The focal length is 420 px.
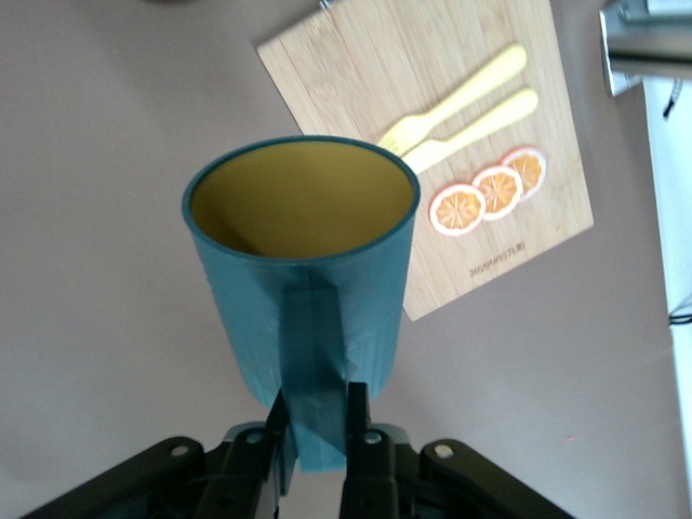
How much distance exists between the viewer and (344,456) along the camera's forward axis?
14.3cm

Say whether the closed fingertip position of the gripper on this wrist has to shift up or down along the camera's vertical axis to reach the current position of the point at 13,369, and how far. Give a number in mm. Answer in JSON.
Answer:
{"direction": "down", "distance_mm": 50}

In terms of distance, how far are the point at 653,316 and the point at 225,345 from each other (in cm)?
59.3

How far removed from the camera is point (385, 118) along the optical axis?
1.231 feet

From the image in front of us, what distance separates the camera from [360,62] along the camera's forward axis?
0.349 m

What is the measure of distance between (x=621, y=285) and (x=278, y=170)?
0.546m

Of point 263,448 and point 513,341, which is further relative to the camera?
point 513,341

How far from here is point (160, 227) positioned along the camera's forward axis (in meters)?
0.402

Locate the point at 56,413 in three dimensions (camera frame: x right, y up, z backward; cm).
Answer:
(-34.1, -17.4, -48.4)

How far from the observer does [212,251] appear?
0.441 ft

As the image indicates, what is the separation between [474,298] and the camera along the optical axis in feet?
1.685

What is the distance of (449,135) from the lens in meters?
0.394

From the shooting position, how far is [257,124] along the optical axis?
0.373m

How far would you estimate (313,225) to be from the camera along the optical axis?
0.201m

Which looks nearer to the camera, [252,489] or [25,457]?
[252,489]

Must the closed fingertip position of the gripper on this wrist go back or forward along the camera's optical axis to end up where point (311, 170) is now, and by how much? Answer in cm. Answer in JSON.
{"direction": "forward", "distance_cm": 2.4}

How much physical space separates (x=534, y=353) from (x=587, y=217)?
0.211m

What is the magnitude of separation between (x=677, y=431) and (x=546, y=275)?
0.524m

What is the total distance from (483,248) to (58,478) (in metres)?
0.603

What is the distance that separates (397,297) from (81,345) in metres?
0.426

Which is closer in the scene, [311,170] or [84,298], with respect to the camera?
[311,170]

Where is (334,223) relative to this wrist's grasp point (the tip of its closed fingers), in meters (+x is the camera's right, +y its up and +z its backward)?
(0.003, 0.082, -0.035)

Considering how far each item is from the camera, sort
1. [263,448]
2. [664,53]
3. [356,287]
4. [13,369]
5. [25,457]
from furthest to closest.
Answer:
[25,457] > [13,369] > [664,53] > [356,287] > [263,448]

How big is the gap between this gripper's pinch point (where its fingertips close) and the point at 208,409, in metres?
0.416

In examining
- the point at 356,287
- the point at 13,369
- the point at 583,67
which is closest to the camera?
the point at 356,287

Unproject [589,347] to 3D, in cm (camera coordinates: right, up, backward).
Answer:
(34.8, -12.1, -60.3)

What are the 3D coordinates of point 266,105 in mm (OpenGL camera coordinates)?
(-73, 139, -367)
